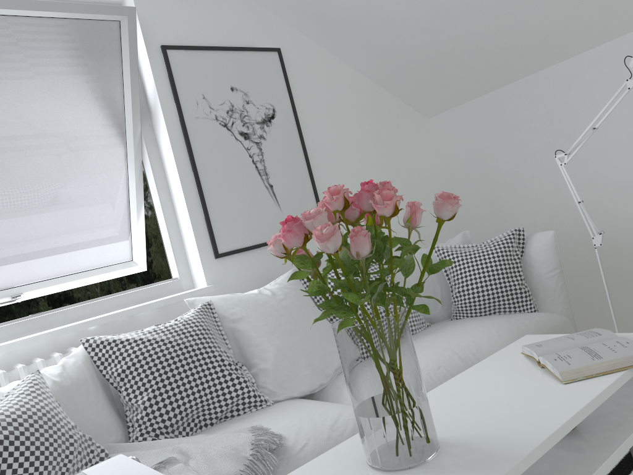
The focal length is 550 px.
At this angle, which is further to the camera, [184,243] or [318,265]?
[184,243]

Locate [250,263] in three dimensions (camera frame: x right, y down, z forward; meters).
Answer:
(-0.34, 0.13, 2.79)

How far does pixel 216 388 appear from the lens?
1969mm

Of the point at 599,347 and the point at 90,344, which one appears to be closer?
the point at 599,347

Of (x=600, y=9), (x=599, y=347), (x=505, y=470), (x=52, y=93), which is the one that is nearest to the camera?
(x=505, y=470)

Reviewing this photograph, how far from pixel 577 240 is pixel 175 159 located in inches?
90.6

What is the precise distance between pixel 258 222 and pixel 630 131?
2.00 metres

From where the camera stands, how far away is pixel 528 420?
3.91 ft

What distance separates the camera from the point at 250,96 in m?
2.94

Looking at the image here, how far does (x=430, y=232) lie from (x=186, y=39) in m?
1.94

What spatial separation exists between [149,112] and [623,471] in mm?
2499

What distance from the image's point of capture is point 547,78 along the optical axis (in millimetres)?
3140

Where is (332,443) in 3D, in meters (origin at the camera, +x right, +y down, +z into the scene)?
(0.05, 0.62, 1.66)

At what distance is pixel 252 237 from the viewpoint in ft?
9.22

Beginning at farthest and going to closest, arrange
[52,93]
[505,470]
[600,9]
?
[600,9], [52,93], [505,470]

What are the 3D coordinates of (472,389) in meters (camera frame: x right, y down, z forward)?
(0.42, 0.41, 1.47)

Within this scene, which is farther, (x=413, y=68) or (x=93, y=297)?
(x=93, y=297)

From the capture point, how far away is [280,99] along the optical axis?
10.1 ft

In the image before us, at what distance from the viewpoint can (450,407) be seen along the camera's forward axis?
138 cm

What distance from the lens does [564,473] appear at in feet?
3.95

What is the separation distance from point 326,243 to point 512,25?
7.93 feet

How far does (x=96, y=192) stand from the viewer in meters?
2.70

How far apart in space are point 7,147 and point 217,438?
1.61 meters
